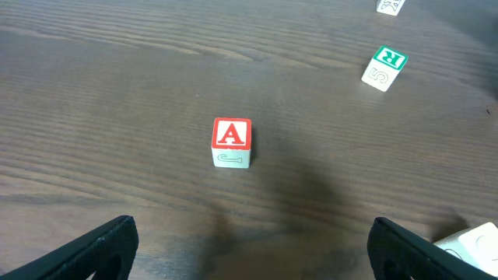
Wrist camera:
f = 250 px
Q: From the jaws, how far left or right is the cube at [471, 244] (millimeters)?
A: right 142
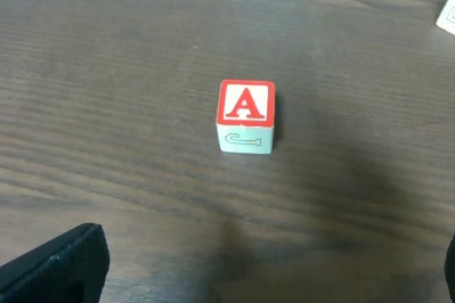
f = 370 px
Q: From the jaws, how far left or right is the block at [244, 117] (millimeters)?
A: left 15
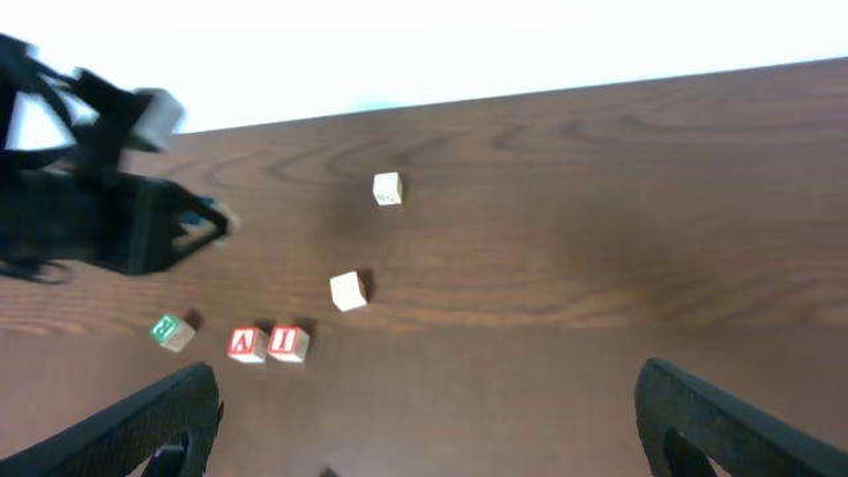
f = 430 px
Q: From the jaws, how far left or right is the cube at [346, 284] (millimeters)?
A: left 84
